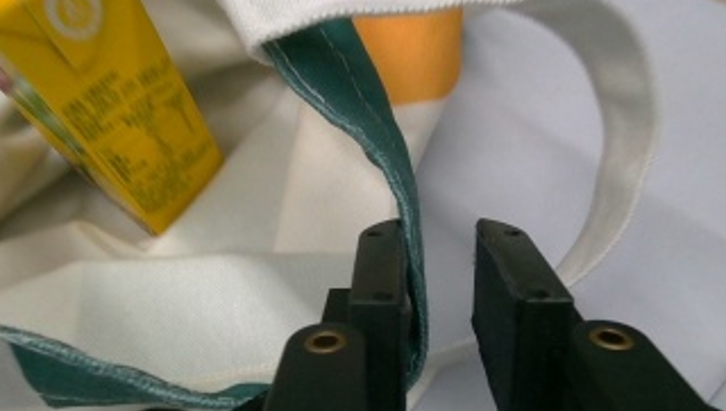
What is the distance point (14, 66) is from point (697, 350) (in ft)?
0.742

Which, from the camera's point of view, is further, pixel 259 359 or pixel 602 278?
pixel 602 278

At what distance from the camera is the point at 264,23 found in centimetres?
8.4

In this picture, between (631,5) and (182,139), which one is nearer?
(182,139)

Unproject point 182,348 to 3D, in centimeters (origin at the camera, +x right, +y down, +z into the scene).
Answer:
(-5.7, 4.6, 16.0)

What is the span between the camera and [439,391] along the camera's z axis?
0.539 ft

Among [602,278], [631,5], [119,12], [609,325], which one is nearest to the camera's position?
[609,325]

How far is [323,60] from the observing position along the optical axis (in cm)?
9.9

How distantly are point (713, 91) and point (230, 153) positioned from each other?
229 millimetres

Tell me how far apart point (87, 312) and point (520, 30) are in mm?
245

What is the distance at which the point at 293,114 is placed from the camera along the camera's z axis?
215mm

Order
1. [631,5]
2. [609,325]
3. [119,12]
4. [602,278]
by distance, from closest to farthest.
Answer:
[609,325]
[119,12]
[602,278]
[631,5]

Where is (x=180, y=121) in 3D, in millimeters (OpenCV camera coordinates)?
(-65, -30, 183)

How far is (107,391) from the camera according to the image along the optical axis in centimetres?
13.0

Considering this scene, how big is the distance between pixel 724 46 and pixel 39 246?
32.7 centimetres

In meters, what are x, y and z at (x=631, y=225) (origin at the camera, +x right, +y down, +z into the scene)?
(0.109, 0.008, 0.192)

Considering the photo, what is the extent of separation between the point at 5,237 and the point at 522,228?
0.211m

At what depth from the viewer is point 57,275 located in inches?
6.90

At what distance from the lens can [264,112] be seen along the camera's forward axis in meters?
0.229

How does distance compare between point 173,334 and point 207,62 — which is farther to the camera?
point 207,62

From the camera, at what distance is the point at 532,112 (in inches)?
9.24

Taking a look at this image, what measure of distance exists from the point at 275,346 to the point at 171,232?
6.8 centimetres

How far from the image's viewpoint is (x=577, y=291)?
179mm
